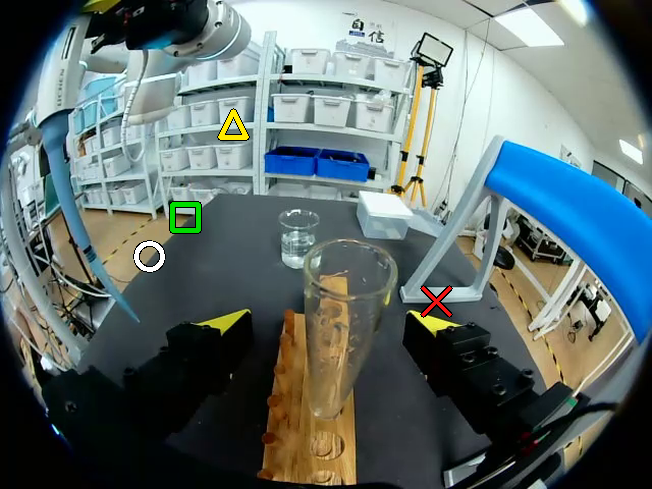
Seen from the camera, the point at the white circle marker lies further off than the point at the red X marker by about 42 in.
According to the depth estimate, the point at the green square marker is 78 in from the camera.
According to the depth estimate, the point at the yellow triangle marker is 59 in from the camera.
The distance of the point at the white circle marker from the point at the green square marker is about 28 in.
